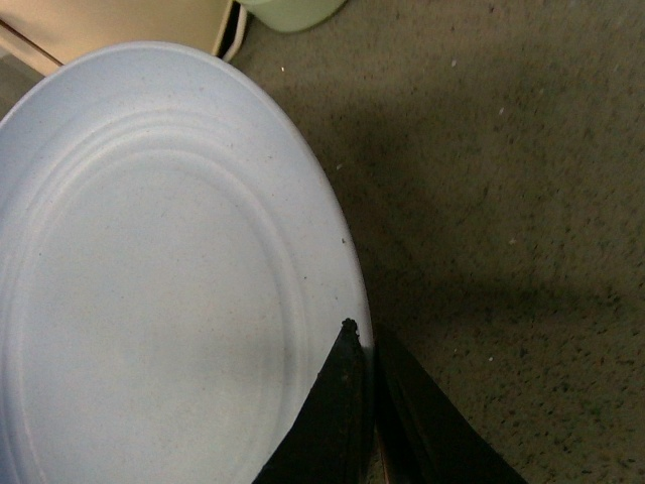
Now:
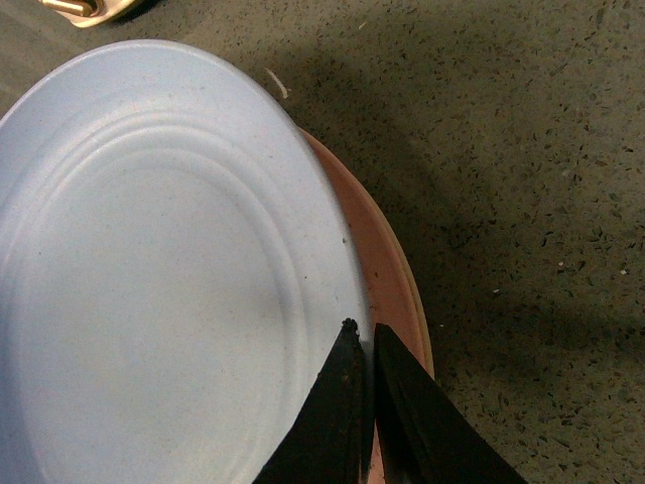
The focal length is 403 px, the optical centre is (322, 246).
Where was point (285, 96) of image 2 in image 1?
hidden
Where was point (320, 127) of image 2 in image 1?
hidden
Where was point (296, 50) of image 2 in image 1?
hidden
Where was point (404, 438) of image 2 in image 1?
on the gripper
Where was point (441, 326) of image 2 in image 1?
hidden
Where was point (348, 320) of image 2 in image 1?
on the gripper
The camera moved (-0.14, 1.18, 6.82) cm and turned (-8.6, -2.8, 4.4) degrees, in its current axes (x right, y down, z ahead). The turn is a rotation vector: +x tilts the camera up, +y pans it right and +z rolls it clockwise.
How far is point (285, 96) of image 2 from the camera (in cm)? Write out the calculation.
Same point in image 1: hidden, so can't triangulate
Estimated depth ≈ 20.1 cm
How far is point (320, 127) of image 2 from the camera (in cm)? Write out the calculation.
Same point in image 1: hidden, so can't triangulate
Estimated depth ≈ 18.7 cm
